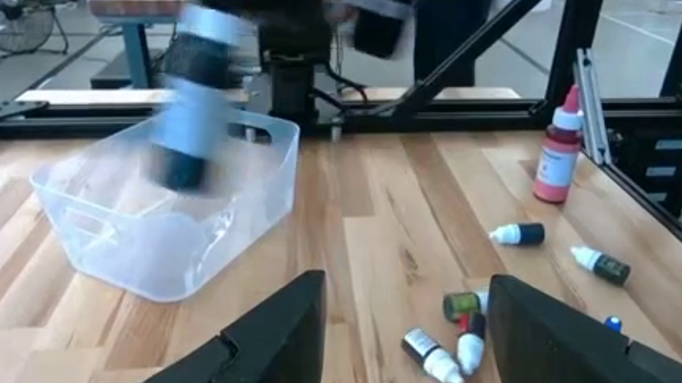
**In terms of distance to the camera, which is greater: the scattered bottles located at column 440, row 364 or the bottle located at column 190, row 102? Answer in a sentence.**
Of the scattered bottles located at column 440, row 364 and the bottle located at column 190, row 102, the more distant from the viewpoint is the scattered bottles.

**At what distance from the camera does the tub located at column 162, row 222 appear? Answer in a sentence.**
The z-distance from the camera to the tub located at column 162, row 222 is 361 millimetres.

**Compute the depth of the spot at pixel column 584, row 298 in camera coordinates. Answer in a sentence.**
From the viewpoint of this photo, the spot at pixel column 584, row 298 is 401 millimetres away.

**I'd like to know which is nearer the camera: the spot at pixel column 30, row 168 or the spot at pixel column 560, row 132. Answer in a sentence.**
Of the spot at pixel column 30, row 168 and the spot at pixel column 560, row 132, the camera is closer to the spot at pixel column 560, row 132.

**I'd like the distance from the camera to the spot at pixel column 426, row 356. Answer in a sentence.**
The depth of the spot at pixel column 426, row 356 is 334 millimetres.

**which is nearer, the spot at pixel column 173, row 282 or the spot at pixel column 274, row 114
Answer in a sentence.**
When the spot at pixel column 173, row 282 and the spot at pixel column 274, row 114 are compared by distance to the camera, the closer is the spot at pixel column 173, row 282.

**Is the spot at pixel column 18, row 3 out past 9000 millimetres from the camera? Return a boolean.**
False

